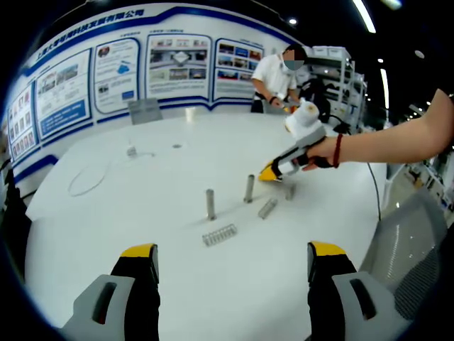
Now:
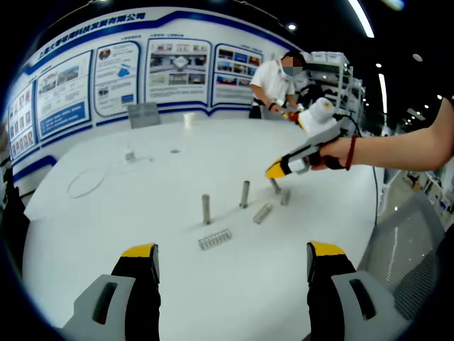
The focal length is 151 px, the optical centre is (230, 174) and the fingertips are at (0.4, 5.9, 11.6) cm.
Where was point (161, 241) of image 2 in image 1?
[161, 240]
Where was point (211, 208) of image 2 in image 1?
[215, 203]
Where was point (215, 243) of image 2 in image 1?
[220, 239]
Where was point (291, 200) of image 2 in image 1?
[296, 195]
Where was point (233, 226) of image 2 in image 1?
[238, 222]
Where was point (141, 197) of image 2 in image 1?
[143, 193]
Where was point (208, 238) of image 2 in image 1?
[213, 234]
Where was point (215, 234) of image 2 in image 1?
[219, 230]
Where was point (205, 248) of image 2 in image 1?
[209, 244]
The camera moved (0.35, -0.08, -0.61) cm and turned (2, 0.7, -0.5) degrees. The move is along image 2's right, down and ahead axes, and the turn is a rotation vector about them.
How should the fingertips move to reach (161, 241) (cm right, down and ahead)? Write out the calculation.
Match in image 1: (161, 240)
Lens distortion: too large to triangulate
Estimated depth ≈ 20.4 cm
Right of the camera ≈ -11.0 cm
Down from the camera ≈ 10.7 cm
From the fingertips = (right, down, depth) - fingertips = (-11.0, 10.7, 20.4) - (0.4, 5.9, 11.6) = (-11.4, 4.8, 8.8) cm
Between the fingers? no
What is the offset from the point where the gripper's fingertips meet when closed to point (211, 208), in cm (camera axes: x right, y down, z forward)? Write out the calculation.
Match in image 1: (215, 203)
Lens distortion: small
With the camera's turn undone = (215, 203) rotated by (-2, -0.7, 0.5) degrees = (213, 208)
Disparity in x = 213 - 211 = 2 px, too small to triangulate
Estimated depth ≈ 28.6 cm
Right of the camera ≈ -3.8 cm
Down from the camera ≈ 6.6 cm
From the fingertips = (right, down, depth) - fingertips = (-3.8, 6.6, 28.6) - (0.4, 5.9, 11.6) = (-4.2, 0.7, 17.0) cm
Between the fingers? no
